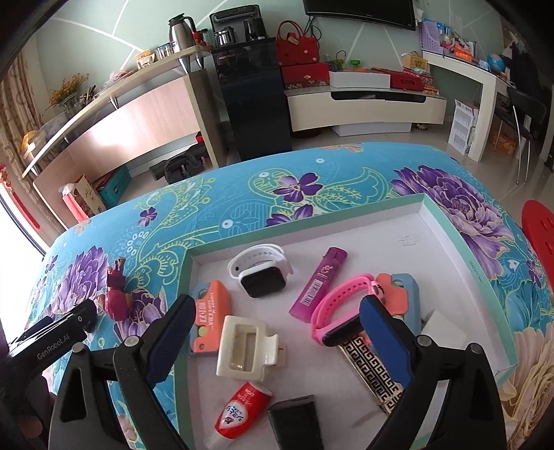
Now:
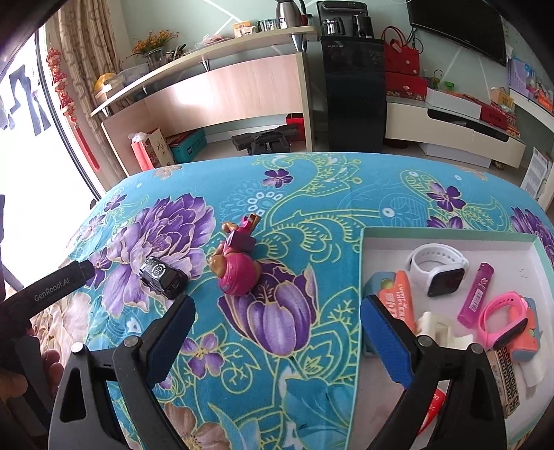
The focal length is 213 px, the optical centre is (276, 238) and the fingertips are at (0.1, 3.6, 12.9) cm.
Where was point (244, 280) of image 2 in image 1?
[117, 309]
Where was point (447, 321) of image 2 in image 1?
[256, 322]
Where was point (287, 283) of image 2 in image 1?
[149, 305]
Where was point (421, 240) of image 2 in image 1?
[249, 244]
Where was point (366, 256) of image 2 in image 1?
[200, 272]
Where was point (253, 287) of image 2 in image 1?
[130, 312]
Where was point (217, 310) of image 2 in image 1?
[113, 334]
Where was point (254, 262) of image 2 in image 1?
[126, 294]
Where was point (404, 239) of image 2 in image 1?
[231, 248]
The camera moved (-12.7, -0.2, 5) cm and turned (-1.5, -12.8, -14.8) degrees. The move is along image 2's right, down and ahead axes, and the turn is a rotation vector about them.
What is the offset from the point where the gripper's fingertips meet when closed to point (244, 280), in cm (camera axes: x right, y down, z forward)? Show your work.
Same point in image 1: (117, 309)
Lens distortion: too large to triangulate
Depth by eye ≈ 17.6 cm
Right of the camera = (x - centre x) · depth / focal length = (244 - 276) · 17.6 / 213 = -2.6 cm
Down from the camera = (y - centre y) · depth / focal length = (280 - 238) · 17.6 / 213 = 3.5 cm
From the fingertips = (right, down, depth) - fingertips = (-2.6, 3.5, 17.6) - (0.1, 3.6, 12.9) = (-2.7, -0.1, 4.7) cm
If I closed now, would that point be between the fingertips? no
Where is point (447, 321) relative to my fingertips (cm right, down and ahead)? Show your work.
Same point in image 1: (256, 322)
Lens distortion: too large to triangulate
Depth by eye ≈ 11.2 cm
Right of the camera ≈ 13.0 cm
Down from the camera ≈ 6.3 cm
From the fingertips = (right, down, depth) - fingertips = (13.0, 6.3, 11.2) - (0.1, 3.6, 12.9) = (12.9, 2.7, -1.7) cm
If I closed now, would that point be between the fingertips? no
